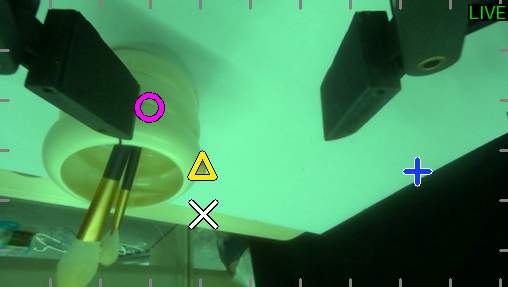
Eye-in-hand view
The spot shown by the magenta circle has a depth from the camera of 18 cm.
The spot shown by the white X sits 49 cm from the camera.
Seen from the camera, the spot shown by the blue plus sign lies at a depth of 45 cm.
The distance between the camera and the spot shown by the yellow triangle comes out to 20 cm.
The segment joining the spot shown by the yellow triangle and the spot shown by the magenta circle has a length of 6 cm.
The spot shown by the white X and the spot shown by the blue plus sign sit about 39 cm from each other.
